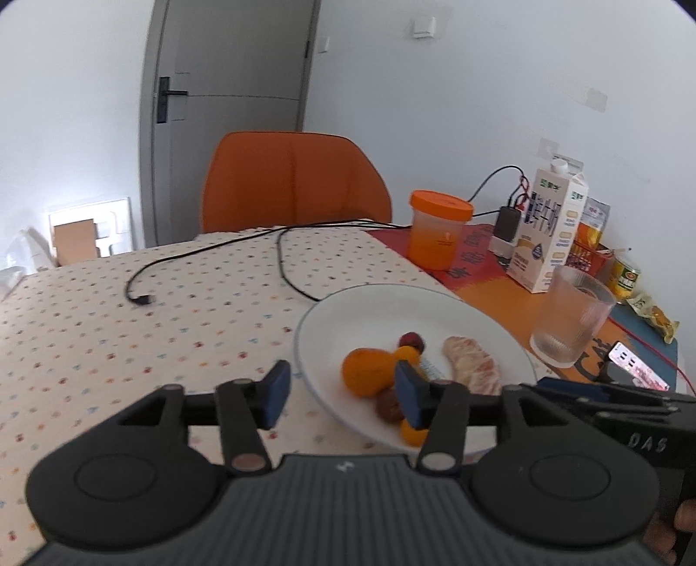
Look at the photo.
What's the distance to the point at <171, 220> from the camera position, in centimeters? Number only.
149.5

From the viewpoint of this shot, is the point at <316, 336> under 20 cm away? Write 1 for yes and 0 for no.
0

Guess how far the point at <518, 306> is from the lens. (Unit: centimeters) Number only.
44.0

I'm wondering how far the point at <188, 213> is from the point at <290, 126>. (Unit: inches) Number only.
29.0

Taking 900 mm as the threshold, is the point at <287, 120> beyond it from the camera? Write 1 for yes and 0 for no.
1

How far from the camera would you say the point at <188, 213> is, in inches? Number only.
60.5

